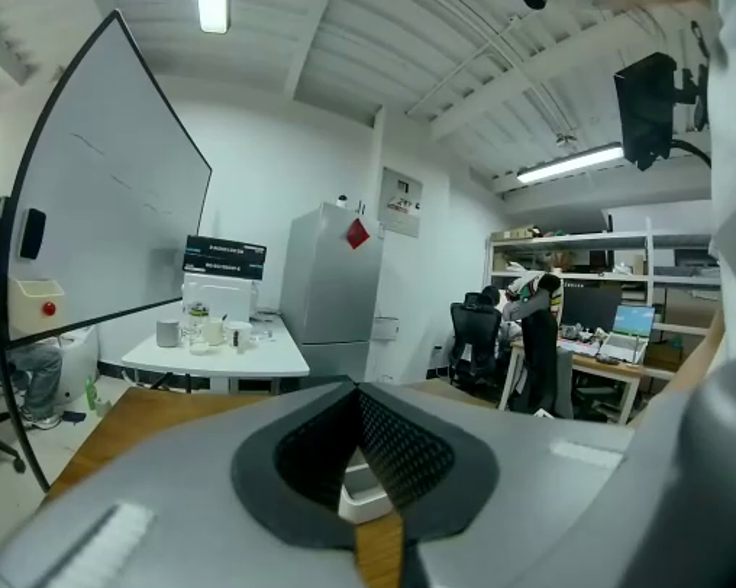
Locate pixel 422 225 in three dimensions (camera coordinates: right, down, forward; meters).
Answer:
(0.543, -0.675, 2.069)

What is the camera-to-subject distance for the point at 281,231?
164.2cm

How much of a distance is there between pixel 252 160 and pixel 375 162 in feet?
3.610

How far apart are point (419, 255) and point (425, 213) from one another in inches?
17.20

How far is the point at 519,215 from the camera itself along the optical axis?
3165 millimetres

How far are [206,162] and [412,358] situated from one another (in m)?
2.371

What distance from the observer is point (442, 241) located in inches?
87.31

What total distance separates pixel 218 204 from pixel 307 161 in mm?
858

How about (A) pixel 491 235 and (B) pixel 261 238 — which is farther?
(A) pixel 491 235

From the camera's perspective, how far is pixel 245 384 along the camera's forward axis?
1.596 metres

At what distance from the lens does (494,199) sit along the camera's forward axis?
306.3cm

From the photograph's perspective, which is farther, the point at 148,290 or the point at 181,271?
the point at 181,271

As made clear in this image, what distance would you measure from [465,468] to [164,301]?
136.0cm

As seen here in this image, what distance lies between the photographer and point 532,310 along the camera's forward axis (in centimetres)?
109.6

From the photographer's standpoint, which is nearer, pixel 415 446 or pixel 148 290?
pixel 415 446

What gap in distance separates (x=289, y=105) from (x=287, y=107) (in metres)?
0.040

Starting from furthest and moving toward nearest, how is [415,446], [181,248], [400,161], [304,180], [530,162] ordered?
1. [530,162]
2. [400,161]
3. [304,180]
4. [181,248]
5. [415,446]

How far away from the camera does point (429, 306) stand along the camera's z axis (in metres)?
2.220

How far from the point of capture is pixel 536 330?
1.107 meters

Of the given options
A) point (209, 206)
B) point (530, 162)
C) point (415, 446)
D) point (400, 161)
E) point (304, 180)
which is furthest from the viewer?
point (530, 162)

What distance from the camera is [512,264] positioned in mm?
2683

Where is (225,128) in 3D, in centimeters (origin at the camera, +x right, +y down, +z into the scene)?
(-118.9, -139.2, 131.5)

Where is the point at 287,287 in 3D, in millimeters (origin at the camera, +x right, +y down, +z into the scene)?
(-571, -43, 1485)
